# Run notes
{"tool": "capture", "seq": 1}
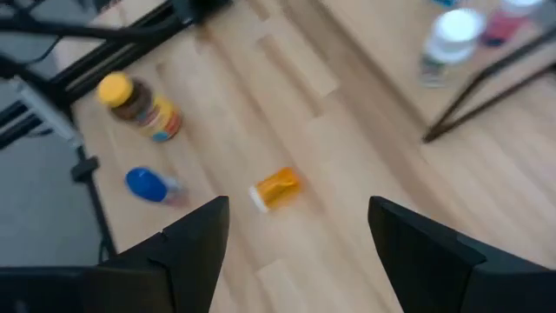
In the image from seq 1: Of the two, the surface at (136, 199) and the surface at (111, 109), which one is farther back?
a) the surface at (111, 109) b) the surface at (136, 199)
b
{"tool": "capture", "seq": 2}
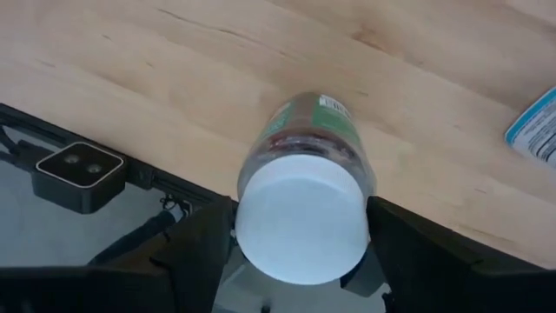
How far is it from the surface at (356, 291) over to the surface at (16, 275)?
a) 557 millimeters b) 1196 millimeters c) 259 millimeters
c
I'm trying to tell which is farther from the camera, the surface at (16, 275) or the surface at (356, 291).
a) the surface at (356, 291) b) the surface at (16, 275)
a
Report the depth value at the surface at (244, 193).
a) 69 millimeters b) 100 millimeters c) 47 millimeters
b
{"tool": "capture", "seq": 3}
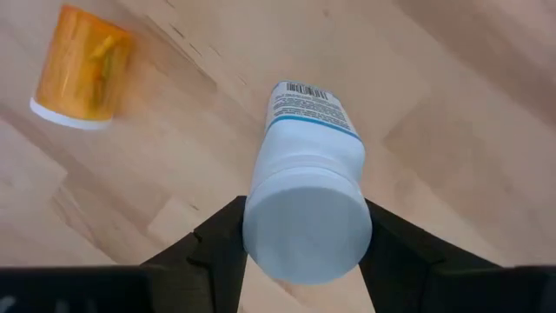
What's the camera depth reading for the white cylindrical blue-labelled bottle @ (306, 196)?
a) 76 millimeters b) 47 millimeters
a
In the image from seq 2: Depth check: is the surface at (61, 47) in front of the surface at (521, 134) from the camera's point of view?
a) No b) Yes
a
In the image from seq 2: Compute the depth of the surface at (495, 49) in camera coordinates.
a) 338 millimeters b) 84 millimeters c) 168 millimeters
c
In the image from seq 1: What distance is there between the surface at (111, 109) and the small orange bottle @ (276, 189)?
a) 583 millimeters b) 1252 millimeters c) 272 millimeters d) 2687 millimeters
c
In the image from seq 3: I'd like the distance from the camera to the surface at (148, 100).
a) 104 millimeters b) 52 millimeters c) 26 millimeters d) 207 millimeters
d
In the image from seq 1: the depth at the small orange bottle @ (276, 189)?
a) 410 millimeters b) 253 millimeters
a
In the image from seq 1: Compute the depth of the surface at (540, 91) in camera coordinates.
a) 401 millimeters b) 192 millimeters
a
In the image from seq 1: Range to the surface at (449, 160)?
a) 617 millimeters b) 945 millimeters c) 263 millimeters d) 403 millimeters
d
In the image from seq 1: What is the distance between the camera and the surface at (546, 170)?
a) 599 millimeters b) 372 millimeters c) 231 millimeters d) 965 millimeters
b
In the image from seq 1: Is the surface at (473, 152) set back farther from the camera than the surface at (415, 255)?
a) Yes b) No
a
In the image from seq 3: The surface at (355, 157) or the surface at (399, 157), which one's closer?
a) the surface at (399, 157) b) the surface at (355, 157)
b
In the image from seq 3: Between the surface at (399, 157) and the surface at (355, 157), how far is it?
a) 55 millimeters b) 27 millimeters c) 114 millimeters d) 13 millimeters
c
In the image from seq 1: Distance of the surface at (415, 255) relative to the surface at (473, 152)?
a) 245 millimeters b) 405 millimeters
b
